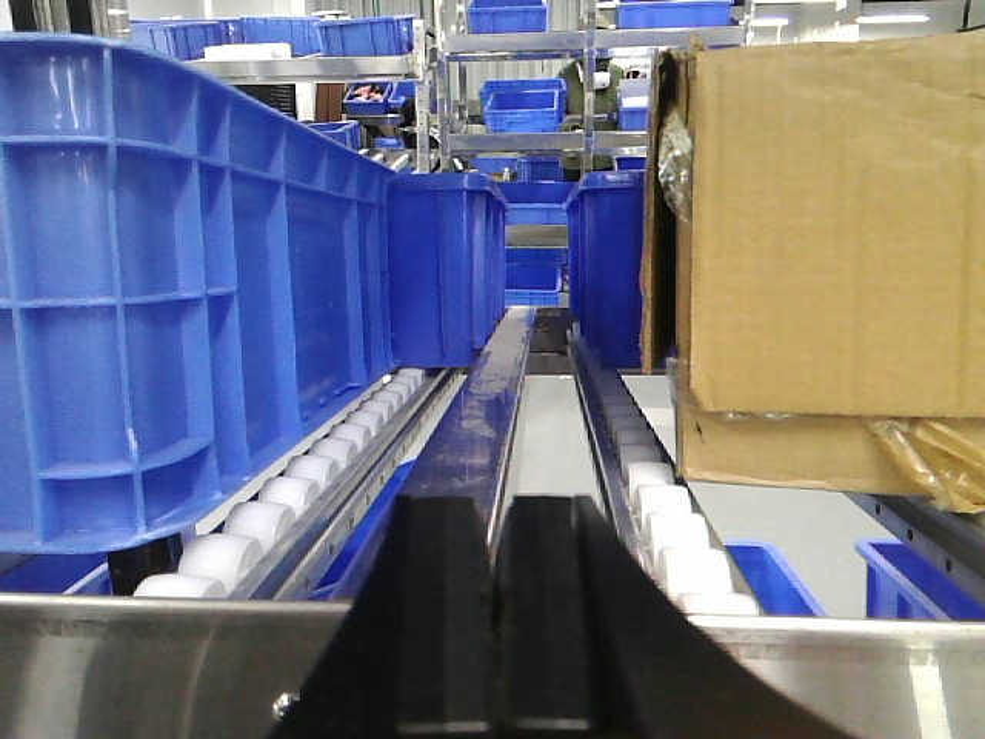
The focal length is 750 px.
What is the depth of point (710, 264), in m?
0.33
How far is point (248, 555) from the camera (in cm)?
28.2
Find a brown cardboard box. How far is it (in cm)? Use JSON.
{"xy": [839, 245], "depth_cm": 31.4}
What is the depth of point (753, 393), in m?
0.33
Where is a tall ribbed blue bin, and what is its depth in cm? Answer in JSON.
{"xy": [168, 291], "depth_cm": 26.5}
